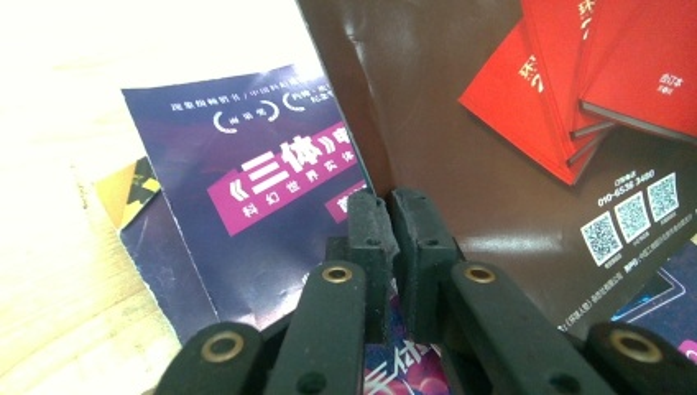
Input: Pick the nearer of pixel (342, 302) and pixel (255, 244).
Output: pixel (342, 302)
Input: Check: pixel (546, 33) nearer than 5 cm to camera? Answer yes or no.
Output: no
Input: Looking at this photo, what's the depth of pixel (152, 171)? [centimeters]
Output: 15.0 cm
